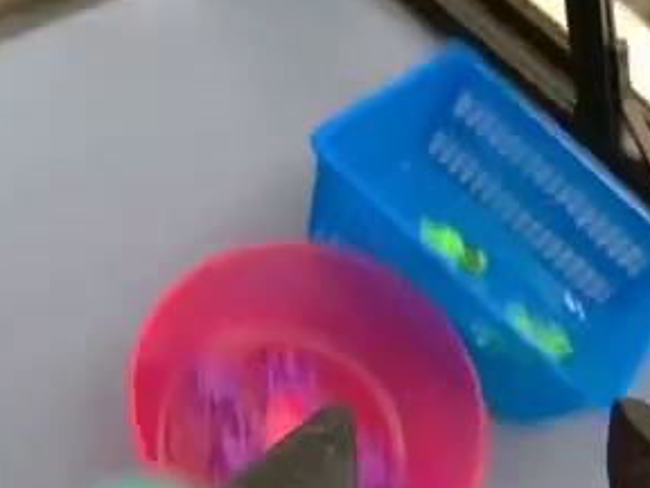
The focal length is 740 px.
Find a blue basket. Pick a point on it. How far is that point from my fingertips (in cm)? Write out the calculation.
Where the fingertips would meet: at (479, 448), depth ≈ 10.9 cm
Blue basket: at (463, 190), depth ≈ 37.0 cm
Forward = object depth − fingertip depth = 37.0 − 10.9 = 26.1 cm
Right of the fingertips ≈ 1.7 cm
Down from the fingertips ≈ -8.5 cm
Total distance = √(forward² + right² + down²) = √(26.1² + 1.7² + (-8.5)²) = 27.5 cm
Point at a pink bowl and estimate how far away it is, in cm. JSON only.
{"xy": [292, 328], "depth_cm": 28.6}
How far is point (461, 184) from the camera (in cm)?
37.0
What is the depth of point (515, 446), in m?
0.31
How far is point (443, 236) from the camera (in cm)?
34.1
